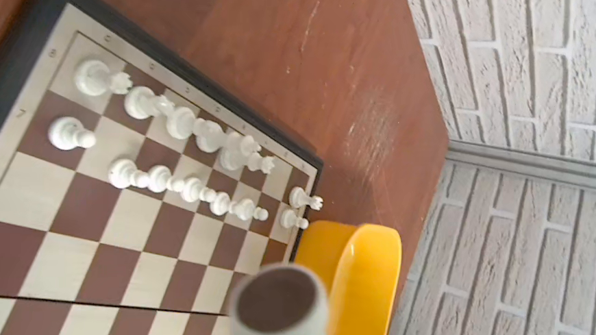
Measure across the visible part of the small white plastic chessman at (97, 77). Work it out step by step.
Physical size ≈ 2.9 cm
Opposite edges: (75, 77), (129, 77)
Size in pixels = 129 - 75 = 54 px
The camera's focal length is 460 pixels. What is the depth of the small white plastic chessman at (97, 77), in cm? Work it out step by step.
Distance = focal length * physical size / size in pixels = 460 * 2.9 / 54 = 24.7 cm
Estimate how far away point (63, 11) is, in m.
0.233
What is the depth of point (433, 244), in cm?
85.6
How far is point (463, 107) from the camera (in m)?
0.826
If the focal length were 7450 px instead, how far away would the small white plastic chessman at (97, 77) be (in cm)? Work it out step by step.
Distance = focal length * physical size / size in pixels = 7450 * 2.9 / 54 = 400.1 cm
